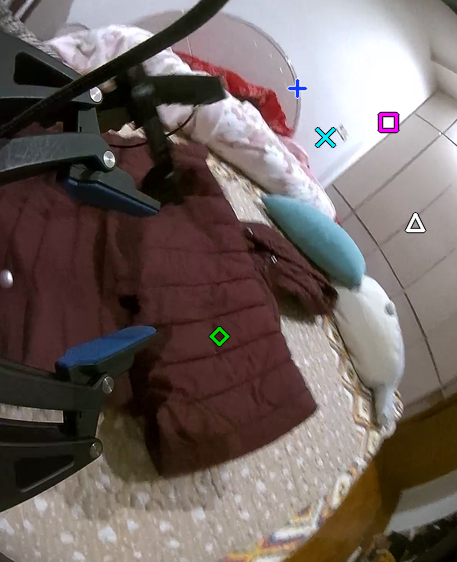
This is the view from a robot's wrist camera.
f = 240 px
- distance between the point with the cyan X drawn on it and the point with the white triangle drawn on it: 1059 millimeters.
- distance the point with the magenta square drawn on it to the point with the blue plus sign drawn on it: 1184 millimeters.
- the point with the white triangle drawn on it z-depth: 1433 millimeters.
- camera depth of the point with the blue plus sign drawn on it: 1188 millimeters.
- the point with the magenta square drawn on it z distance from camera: 1513 millimeters.
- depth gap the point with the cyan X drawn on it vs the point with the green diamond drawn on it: 1427 millimeters.
